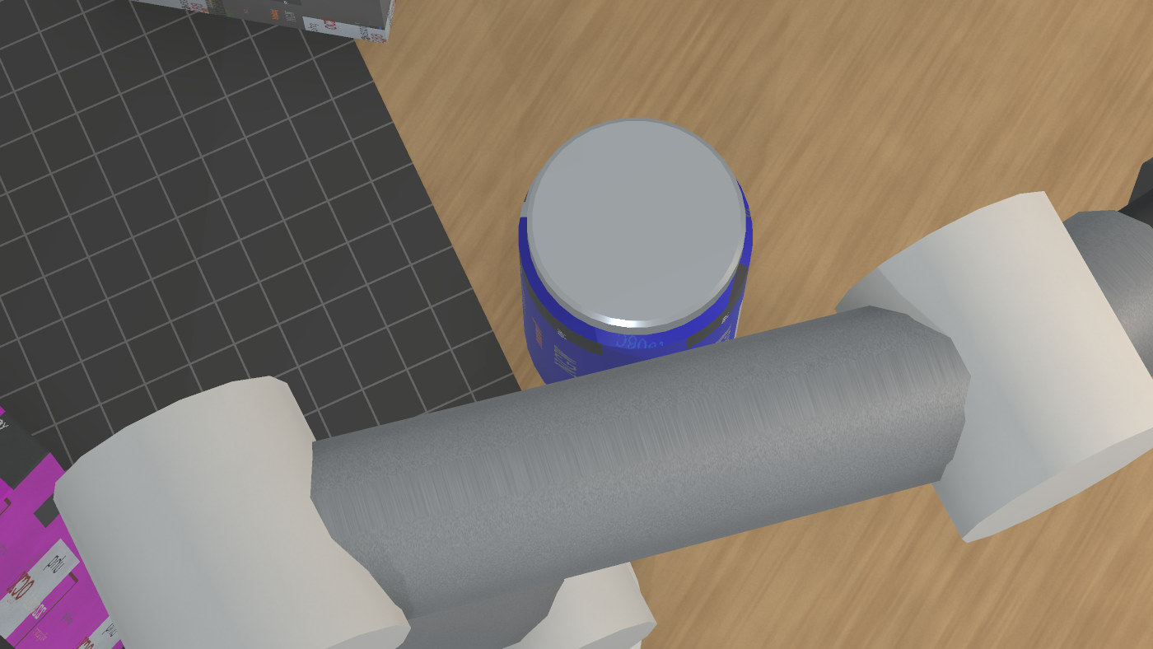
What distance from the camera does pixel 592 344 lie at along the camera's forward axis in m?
1.201

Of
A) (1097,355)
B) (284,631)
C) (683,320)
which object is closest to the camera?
(284,631)

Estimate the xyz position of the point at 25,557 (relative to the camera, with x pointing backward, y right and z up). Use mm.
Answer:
(-1089, -187, -79)

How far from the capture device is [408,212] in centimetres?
134.6

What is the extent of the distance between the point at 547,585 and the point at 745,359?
0.631 feet

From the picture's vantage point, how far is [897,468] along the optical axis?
38.00 inches

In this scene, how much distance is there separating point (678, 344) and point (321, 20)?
249 millimetres

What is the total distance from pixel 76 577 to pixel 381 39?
307 millimetres

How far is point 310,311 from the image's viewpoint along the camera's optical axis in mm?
1335

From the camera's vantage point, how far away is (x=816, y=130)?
1356 mm

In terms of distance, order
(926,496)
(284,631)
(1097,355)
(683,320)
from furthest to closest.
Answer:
(926,496) → (683,320) → (1097,355) → (284,631)

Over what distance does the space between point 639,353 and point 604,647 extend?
0.115 meters

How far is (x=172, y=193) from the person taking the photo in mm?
1348

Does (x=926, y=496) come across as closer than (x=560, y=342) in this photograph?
No

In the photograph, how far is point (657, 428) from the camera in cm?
94.1

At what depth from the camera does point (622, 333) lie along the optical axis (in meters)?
1.187

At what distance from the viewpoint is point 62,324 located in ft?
4.377

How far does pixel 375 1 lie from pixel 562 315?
192 mm

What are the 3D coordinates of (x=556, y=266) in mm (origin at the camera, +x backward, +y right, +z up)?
(-1181, -7, 21)

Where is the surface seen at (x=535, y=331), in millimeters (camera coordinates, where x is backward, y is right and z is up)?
(-1258, -16, -3)

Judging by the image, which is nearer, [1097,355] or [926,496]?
[1097,355]
